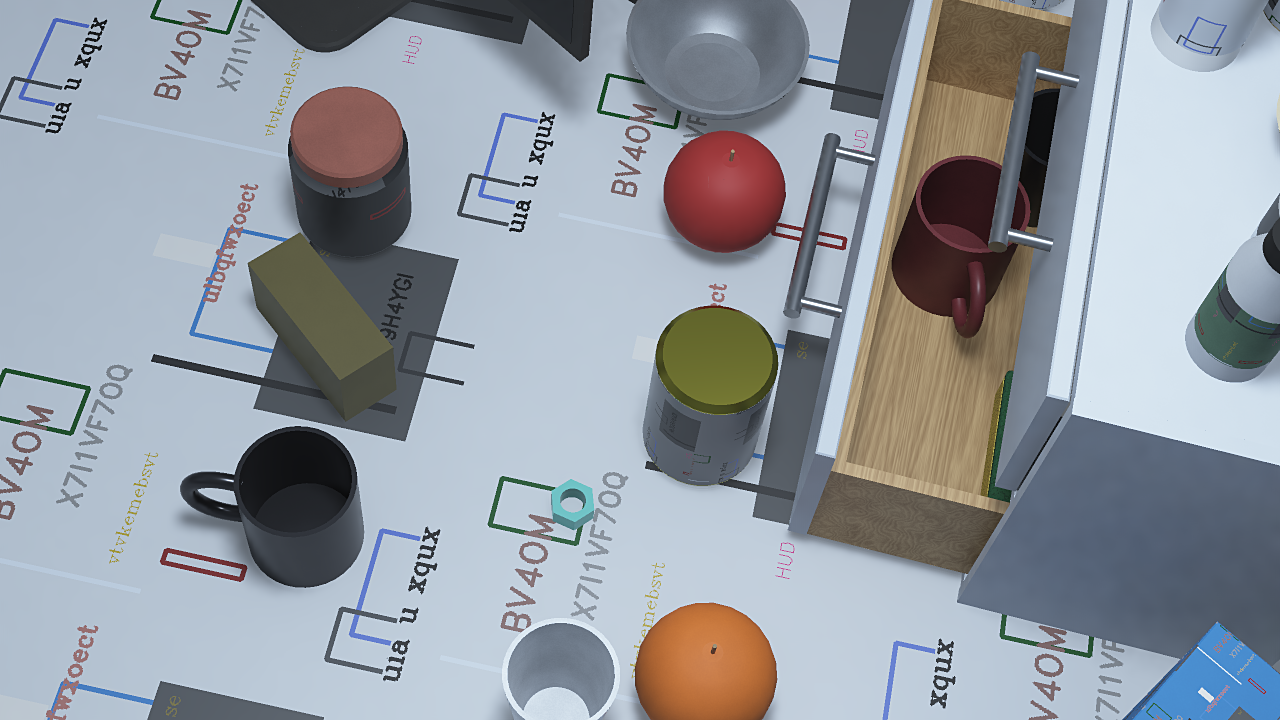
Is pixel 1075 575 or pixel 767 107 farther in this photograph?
pixel 767 107

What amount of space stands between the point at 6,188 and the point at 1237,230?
79.3 centimetres

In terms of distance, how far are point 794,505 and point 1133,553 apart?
0.213 metres

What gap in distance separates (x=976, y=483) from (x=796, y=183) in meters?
0.255

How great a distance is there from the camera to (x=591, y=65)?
1367mm

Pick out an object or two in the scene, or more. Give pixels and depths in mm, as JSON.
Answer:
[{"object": "can", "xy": [708, 394], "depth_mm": 1123}]

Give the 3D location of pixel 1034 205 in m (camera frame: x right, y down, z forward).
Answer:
(0.266, -0.104, 1.285)

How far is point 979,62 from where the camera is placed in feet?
4.389

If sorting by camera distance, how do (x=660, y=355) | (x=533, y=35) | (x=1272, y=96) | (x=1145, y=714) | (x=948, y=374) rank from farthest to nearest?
(x=533, y=35) → (x=948, y=374) → (x=660, y=355) → (x=1272, y=96) → (x=1145, y=714)

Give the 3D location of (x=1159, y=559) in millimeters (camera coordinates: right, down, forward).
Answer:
(293, 113, 1075)

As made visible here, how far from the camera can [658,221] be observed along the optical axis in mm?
1309

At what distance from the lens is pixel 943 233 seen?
4.270 ft

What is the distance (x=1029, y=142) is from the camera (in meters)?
1.304

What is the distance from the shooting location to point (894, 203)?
120.6 cm

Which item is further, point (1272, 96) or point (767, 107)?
point (767, 107)

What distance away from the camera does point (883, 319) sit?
1.270 metres

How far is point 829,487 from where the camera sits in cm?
113.3

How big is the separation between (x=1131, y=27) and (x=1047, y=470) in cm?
26.4
